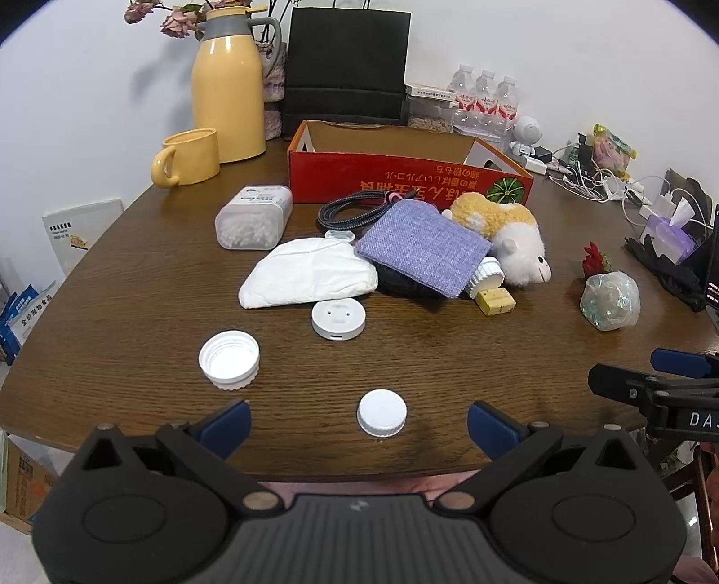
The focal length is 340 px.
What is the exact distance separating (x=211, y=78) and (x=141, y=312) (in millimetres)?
441

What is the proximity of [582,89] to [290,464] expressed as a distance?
3.637 ft

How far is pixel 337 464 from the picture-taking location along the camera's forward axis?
17.7 centimetres

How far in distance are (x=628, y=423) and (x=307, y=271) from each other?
300mm

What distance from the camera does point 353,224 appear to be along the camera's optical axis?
0.323 metres

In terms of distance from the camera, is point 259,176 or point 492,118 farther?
point 492,118

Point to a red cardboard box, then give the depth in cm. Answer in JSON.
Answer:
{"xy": [405, 178], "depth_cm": 38.1}

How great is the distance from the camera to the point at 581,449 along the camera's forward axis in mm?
76

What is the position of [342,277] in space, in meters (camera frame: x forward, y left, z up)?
(0.265, 0.014, 0.037)

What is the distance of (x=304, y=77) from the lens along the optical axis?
1.834 feet

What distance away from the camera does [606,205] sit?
618 millimetres

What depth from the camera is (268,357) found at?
22.7 cm

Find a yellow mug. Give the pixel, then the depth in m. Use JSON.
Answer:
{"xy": [189, 157], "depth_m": 0.422}

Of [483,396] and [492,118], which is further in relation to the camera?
[492,118]

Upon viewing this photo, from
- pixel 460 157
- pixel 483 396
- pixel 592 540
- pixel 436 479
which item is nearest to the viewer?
pixel 592 540

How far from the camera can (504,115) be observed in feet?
2.176

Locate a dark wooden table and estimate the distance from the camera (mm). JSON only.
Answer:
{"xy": [135, 288], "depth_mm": 268}

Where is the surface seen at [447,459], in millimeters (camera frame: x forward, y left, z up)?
(183, -52, -80)

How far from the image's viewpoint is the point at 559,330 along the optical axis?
0.271 m

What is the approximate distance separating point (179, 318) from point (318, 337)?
0.118 meters

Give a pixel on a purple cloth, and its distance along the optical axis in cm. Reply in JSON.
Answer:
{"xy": [423, 245], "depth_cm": 26.7}
